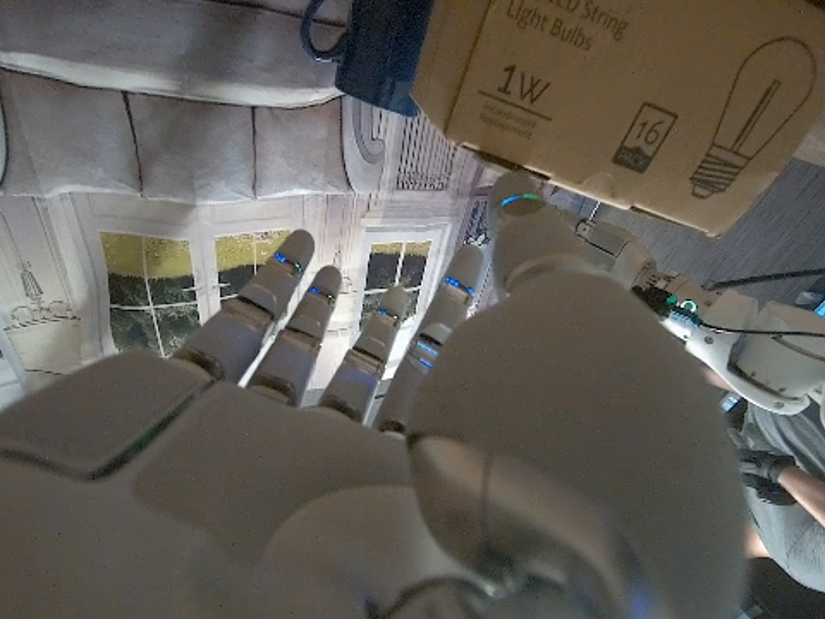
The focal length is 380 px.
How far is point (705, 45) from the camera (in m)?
0.15
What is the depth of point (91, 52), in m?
0.54
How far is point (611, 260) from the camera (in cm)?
48.2
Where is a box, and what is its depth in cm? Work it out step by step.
Location: (650, 100)
Edge pixels: (430, 117), (815, 117)
Apparent size = 815 − 430 = 385 px
Real size ≈ 16.0 cm
Distance from the camera = focal length × real size / apparent size = 380 × 16.0 / 385 = 15.8 cm
